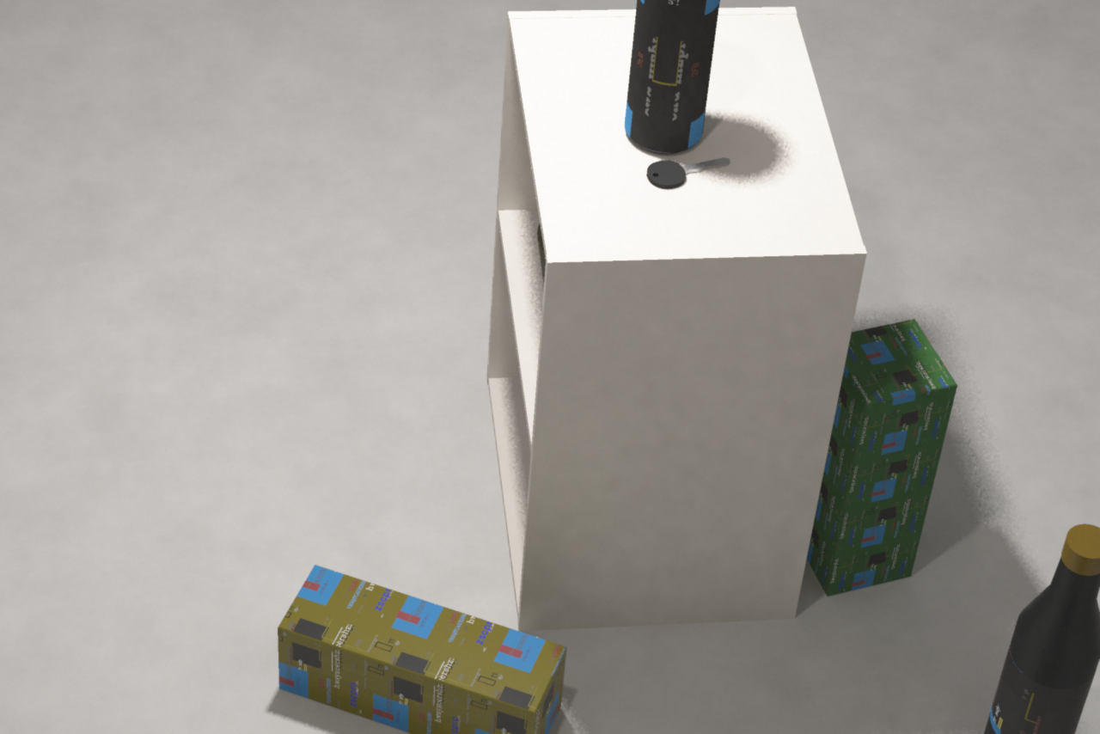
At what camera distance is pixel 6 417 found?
1.977m

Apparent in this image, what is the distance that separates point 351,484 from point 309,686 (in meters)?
0.212

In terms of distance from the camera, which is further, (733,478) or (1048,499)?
(1048,499)

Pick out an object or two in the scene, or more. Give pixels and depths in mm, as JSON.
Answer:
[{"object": "key", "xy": [676, 173], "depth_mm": 1662}]

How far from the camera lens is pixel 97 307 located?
81.56 inches

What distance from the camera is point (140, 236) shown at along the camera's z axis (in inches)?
84.10

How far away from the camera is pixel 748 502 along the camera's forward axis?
1.779 meters

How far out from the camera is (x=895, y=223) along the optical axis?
2207mm

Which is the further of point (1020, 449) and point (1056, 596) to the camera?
point (1020, 449)

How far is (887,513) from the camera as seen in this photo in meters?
1.846

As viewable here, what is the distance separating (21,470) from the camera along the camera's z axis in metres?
1.938

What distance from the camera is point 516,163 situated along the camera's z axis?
6.143ft

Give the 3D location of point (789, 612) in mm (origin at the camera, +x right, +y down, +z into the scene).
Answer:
(178, 182, 1871)

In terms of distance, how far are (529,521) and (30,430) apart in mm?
444

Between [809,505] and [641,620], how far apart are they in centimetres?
16.2

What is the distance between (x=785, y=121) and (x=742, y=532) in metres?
0.300

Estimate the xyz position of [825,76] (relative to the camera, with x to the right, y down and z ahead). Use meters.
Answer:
(0.257, -0.272, 2.351)
